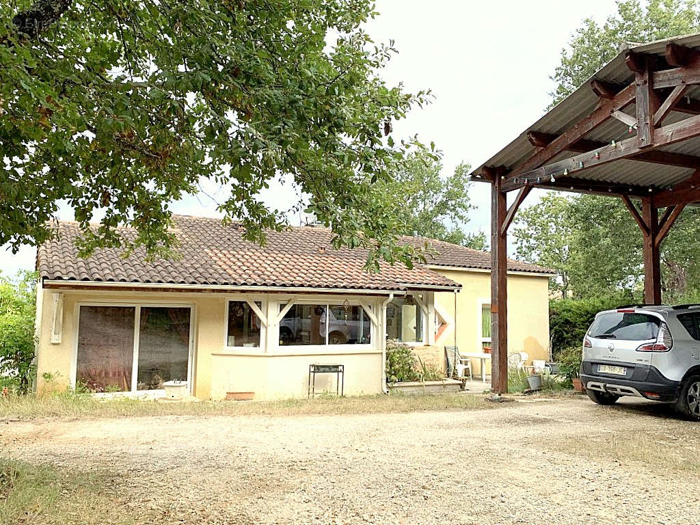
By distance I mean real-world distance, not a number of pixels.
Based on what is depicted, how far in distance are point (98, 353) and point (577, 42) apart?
681 inches

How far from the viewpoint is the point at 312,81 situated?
5.04 meters

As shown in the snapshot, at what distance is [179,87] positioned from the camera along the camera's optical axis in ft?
15.1

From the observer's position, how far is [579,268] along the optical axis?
23391 millimetres

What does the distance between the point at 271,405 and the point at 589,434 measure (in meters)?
5.83

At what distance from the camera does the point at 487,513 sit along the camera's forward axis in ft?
16.4

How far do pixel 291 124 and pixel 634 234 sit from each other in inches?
667

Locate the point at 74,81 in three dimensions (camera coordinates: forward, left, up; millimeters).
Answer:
(4641, 2055, 1352)

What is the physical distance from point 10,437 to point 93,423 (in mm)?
1418

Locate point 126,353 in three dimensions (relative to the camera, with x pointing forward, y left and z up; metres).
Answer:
(13.13, 4.72, -1.91)

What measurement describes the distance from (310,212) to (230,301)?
9344 millimetres

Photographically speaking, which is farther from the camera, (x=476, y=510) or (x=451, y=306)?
(x=451, y=306)

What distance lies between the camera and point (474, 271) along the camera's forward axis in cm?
2036

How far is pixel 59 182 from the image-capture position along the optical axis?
611cm

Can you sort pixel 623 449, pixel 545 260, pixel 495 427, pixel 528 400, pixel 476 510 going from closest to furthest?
pixel 476 510 → pixel 623 449 → pixel 495 427 → pixel 528 400 → pixel 545 260

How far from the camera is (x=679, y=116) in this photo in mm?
10656

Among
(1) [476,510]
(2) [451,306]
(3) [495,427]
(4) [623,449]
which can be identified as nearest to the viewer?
(1) [476,510]

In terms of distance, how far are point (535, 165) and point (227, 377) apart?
7796mm

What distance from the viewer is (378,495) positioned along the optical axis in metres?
5.46

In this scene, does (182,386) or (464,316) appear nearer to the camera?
(182,386)

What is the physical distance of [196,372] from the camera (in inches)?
538

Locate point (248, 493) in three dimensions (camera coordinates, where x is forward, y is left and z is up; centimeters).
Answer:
(546, 89, -203)

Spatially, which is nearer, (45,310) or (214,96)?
(214,96)
